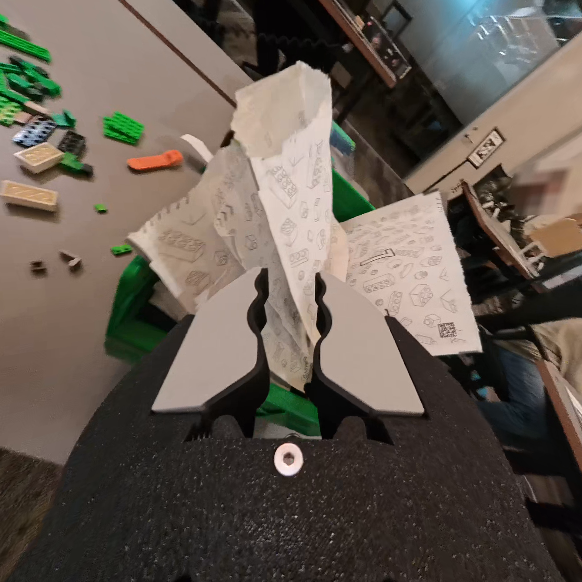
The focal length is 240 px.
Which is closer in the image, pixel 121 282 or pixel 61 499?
pixel 61 499

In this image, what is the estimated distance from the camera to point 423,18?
2.575m

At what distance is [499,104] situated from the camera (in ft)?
9.364

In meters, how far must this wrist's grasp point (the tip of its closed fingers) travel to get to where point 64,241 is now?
0.226

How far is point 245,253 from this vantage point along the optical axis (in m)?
0.154

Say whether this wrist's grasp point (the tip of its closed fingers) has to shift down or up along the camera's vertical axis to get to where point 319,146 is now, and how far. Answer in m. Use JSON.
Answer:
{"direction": "up", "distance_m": 0.076}

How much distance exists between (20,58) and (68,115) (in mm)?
79

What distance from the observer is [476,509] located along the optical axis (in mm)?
45

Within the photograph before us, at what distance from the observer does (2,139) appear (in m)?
0.230

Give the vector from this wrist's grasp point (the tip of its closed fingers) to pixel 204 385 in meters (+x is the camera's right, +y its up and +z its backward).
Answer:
(-0.024, -0.036, 0.076)

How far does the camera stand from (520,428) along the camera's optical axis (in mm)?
1263

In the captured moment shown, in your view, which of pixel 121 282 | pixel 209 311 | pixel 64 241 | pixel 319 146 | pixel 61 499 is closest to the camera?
pixel 61 499

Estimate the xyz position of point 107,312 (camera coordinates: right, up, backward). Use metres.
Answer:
(-0.165, -0.020, -0.220)

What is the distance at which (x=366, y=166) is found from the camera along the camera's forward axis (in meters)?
3.135

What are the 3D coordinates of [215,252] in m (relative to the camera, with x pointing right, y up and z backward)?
(-0.050, 0.025, -0.163)

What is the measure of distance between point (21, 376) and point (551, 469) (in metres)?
1.606

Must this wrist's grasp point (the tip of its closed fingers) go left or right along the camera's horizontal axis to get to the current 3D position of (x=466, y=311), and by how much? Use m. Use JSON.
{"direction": "right", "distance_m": 0.133}

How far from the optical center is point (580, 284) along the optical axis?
1.325 m

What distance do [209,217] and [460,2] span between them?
4056mm

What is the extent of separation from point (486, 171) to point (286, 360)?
14.928ft

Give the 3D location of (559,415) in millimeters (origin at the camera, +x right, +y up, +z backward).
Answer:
(1034, -479, -939)

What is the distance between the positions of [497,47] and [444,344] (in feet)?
13.592

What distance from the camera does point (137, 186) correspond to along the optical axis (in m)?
0.292

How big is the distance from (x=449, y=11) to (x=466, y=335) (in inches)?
157.72

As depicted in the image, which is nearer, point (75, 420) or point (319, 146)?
point (319, 146)

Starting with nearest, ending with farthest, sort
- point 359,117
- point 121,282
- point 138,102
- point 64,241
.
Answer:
point 121,282, point 64,241, point 138,102, point 359,117

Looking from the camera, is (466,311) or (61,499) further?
(466,311)
